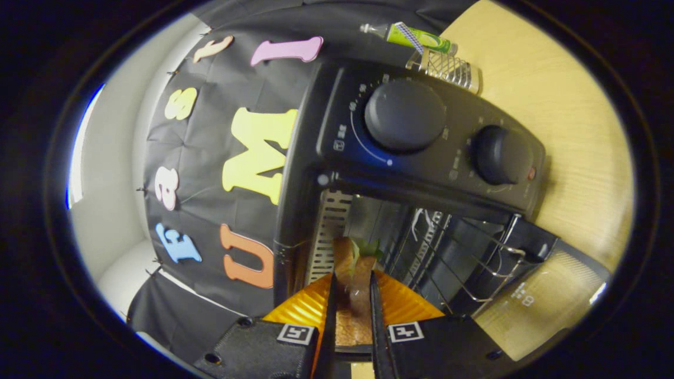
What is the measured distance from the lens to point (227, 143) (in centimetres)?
68.4

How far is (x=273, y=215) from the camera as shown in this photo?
0.649m

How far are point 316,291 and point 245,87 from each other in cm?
85.8

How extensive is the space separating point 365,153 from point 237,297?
1032 mm

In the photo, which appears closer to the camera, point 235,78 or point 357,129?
point 357,129

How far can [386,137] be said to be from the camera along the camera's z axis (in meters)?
0.076

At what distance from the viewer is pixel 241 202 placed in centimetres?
67.8

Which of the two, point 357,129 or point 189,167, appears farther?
point 189,167

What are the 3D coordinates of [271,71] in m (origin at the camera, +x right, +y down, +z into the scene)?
(-0.263, -0.526, 0.580)

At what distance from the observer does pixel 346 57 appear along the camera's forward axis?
0.075 meters

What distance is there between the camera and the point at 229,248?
711 mm

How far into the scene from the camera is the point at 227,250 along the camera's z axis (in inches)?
28.17

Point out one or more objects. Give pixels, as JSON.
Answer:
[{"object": "black toaster oven", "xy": [337, 136]}, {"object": "slotted inner side wall", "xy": [328, 230]}, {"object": "wooden table", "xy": [561, 100]}, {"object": "green label", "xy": [422, 38]}, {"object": "food", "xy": [348, 257]}, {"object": "wire rack", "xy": [472, 260]}]

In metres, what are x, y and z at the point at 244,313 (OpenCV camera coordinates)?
(-0.509, 0.725, 0.724)

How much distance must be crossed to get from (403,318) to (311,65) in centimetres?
75.0

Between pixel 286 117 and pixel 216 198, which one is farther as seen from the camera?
pixel 216 198

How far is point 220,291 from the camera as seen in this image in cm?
75.1

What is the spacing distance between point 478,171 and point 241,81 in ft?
2.974
